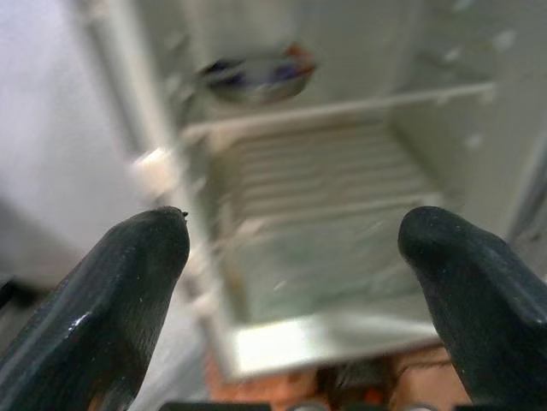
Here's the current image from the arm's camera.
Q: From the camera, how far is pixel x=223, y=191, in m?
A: 0.565 metres.
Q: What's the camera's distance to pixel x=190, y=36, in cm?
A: 52.4 centimetres.
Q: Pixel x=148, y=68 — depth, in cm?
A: 29.2 centimetres.
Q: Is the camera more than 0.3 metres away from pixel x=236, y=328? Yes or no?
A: Yes.
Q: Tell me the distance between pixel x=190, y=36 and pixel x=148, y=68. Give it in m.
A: 0.271 metres.
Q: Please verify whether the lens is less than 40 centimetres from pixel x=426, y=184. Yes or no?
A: No.
